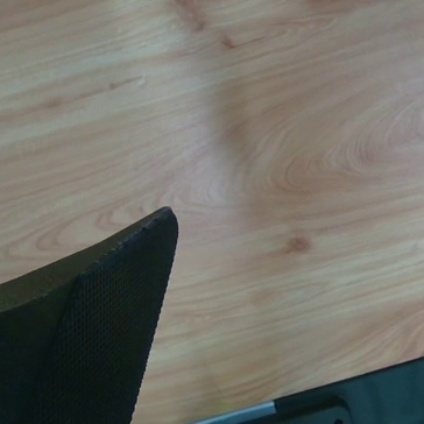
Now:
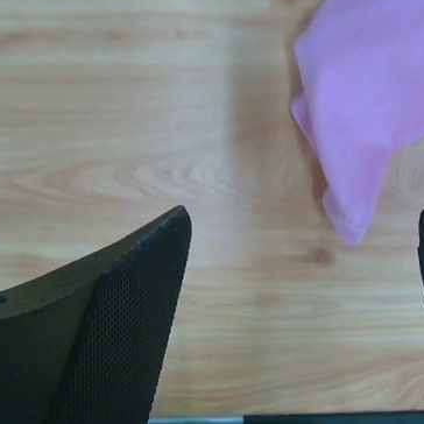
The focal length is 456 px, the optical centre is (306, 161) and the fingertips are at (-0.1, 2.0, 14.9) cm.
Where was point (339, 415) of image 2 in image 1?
[358, 377]
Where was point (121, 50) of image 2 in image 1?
[66, 114]
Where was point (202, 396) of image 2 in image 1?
[231, 393]
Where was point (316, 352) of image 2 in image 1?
[321, 328]
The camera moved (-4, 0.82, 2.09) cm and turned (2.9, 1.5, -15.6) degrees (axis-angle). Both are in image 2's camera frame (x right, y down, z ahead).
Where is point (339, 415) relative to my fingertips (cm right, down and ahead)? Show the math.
Match in image 1: (358, 377)
Lens distortion: small
Without the rotation = (358, 377) rotated by (-2.9, -1.5, 15.6) degrees = (283, 410)
Disparity in x = 283 - 339 = -56 px
Pixels from centre = 283 - 306 = -23 px
Depth = (focal length * move right - pixels from centre * move ahead) / disparity = (456 * (-4) - (-23) * 2.09) / (-56) = (-1824 - (-48.07)) / (-56) = -1775.93 / (-56) = 31.7 cm
Right of the camera: about 2.3 cm
Down from the camera: about 17.9 cm
From the fingertips = (right, down, depth) - fingertips = (2.3, 17.9, 31.7) - (-0.1, 2.0, 14.9) = (2.4, 15.9, 16.8) cm
Would the fingertips close on that exact spot? no
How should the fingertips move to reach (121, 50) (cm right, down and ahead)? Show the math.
Match in image 1: (66, 114)
Lens distortion: small
Without the rotation = (66, 114) rotated by (-2.9, -1.5, 15.6) degrees = (71, 72)
Disparity in x = 71 - 121 = -50 px
Pixels from centre = 71 - 306 = -235 px
Depth = (focal length * move right - pixels from centre * move ahead) / disparity = (456 * (-4) - (-235) * 2.09) / (-50) = (-1824 - (-491.15)) / (-50) = -1332.85 / (-50) = 26.7 cm
Right of the camera = (x - centre x) * depth / focal length = (121 - 306) * 26.7 / 456 = -10.8 cm
Down from the camera = (y - centre y) * depth / focal length = (50 - 161) * 26.7 / 456 = -6.5 cm
From the fingertips = (right, down, depth) - fingertips = (-10.8, -6.5, 26.7) - (-0.1, 2.0, 14.9) = (-10.7, -8.5, 11.8) cm
Would the fingertips close on that exact spot? no
